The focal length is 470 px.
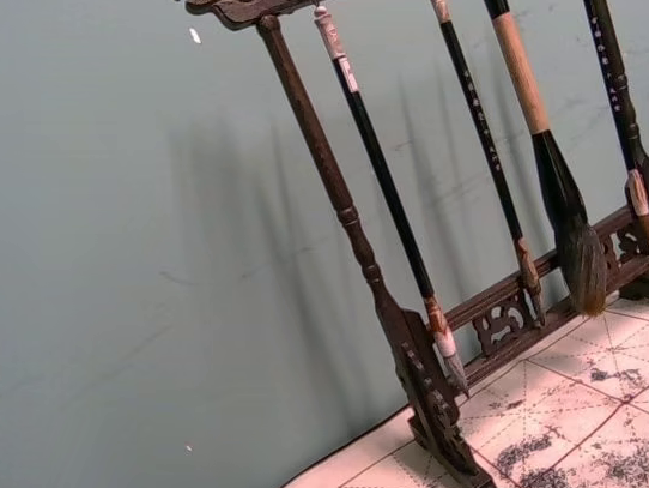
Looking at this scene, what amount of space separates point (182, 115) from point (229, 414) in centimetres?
22.7

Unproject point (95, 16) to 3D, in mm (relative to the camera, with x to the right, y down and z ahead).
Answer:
(-154, -154, 322)

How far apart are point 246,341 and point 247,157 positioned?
0.140m

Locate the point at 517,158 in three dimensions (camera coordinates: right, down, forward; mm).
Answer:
(177, -78, 421)

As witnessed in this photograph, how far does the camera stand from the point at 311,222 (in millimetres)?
375

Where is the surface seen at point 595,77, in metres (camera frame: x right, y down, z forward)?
(0.261, -0.160, 0.436)

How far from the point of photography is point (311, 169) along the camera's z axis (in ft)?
1.219

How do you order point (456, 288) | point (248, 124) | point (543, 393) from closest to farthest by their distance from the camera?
point (543, 393) < point (248, 124) < point (456, 288)

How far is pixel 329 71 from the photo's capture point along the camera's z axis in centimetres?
36.7

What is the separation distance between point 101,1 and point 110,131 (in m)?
0.086

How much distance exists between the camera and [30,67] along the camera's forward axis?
1.032ft

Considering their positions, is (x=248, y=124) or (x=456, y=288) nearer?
(x=248, y=124)

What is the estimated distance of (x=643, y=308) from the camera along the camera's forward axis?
1.105 ft

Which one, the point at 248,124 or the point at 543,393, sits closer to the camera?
the point at 543,393

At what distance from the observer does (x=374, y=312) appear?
0.395m

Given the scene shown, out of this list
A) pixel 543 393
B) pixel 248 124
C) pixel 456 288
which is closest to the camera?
pixel 543 393

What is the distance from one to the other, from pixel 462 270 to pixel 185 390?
0.813ft

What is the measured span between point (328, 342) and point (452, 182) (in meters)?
0.172

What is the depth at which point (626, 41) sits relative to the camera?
0.441 metres

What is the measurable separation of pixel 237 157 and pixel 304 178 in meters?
0.053

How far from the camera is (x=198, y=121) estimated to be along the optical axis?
345 mm

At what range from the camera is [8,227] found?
1.048 feet

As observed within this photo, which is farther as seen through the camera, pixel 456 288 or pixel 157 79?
pixel 456 288
